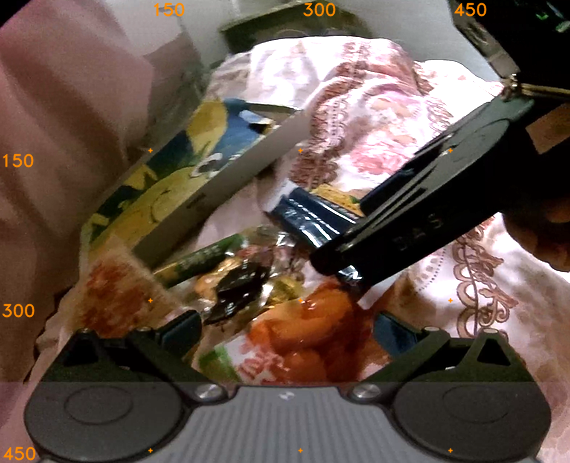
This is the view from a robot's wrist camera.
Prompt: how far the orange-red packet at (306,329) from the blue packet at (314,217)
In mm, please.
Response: 100

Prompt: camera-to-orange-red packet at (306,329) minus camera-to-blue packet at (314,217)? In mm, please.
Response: -75

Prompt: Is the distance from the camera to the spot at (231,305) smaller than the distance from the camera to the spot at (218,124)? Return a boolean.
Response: True

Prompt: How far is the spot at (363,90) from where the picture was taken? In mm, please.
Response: 374

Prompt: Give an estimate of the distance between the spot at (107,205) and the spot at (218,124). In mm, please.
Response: 250

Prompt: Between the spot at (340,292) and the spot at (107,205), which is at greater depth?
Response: spot at (107,205)

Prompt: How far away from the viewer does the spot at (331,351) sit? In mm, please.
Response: 140

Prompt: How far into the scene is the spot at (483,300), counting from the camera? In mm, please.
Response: 137

